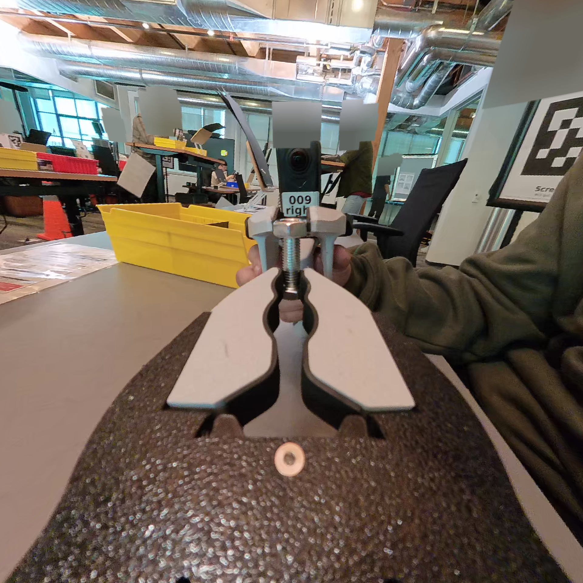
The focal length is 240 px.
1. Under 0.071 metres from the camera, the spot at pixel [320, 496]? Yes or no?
Yes.
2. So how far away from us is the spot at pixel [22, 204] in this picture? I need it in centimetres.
About 346.0 centimetres.
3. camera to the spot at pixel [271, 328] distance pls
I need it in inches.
About 4.1 inches.
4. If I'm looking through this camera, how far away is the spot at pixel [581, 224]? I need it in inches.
About 9.0 inches.
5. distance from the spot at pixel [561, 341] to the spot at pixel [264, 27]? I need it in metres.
About 4.282 metres.
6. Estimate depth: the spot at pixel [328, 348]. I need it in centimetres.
About 7.9 centimetres.
